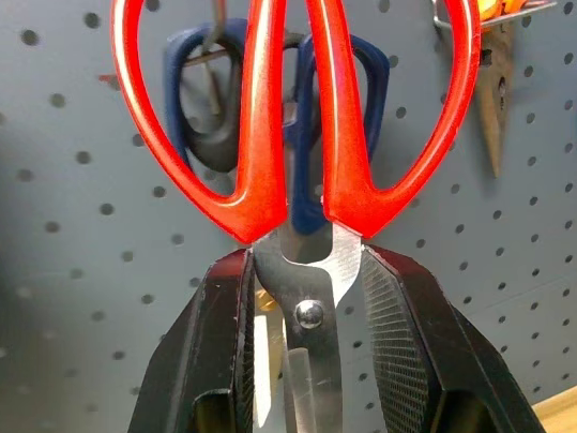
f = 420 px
The point at x=47, y=358 is at a depth of 19.7 centimetres.
Weighing the point at x=574, y=401 against the point at x=213, y=209 for camera distance, the nearer is the point at x=213, y=209.
The distance between the lens and the point at x=237, y=205 is 9.5 centimetres.
Of the point at x=1, y=367 and the point at x=527, y=280, the one with the larger depth is the point at x=527, y=280.
The image puts the point at x=215, y=114 at a depth of 17.8 centimetres.
